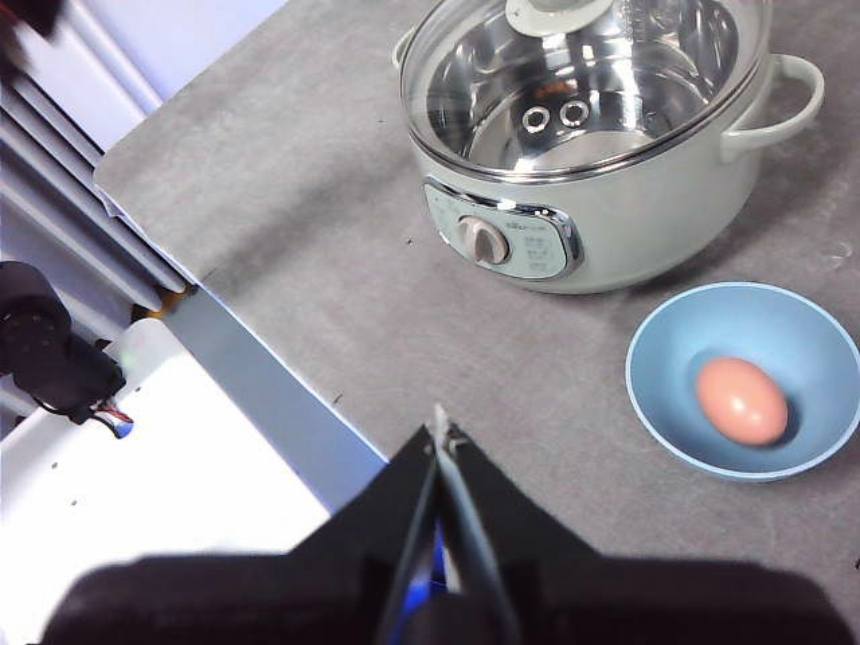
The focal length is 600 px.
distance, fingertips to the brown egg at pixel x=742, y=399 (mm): 283
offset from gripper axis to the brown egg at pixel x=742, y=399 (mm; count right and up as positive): (176, -99)
